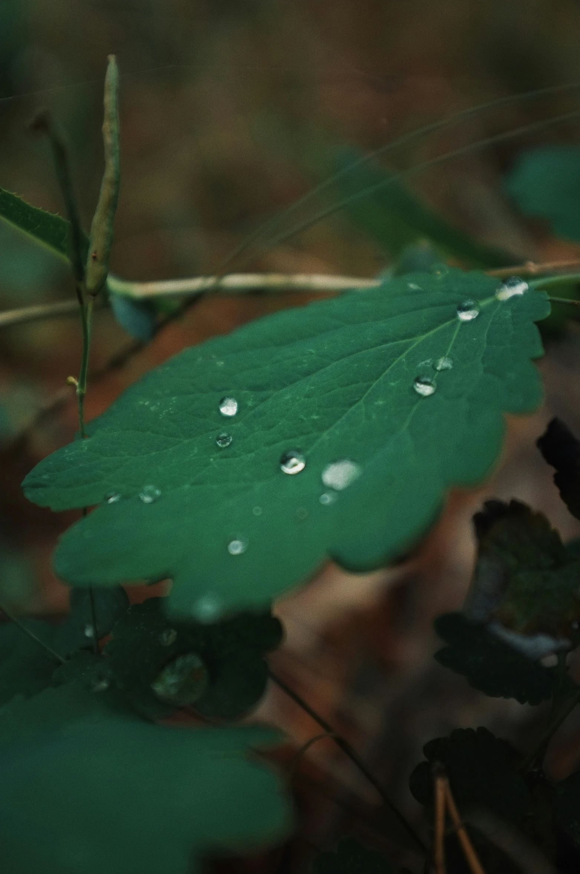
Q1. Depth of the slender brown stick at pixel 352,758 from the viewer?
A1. 103 mm.

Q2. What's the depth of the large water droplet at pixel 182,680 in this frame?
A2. 97 mm.

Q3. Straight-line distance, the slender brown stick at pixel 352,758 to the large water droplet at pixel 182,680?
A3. 23 mm.

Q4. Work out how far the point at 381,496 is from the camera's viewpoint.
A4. 81 mm.

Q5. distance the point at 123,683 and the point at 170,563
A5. 24 mm.

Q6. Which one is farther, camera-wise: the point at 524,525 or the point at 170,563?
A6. The point at 524,525.

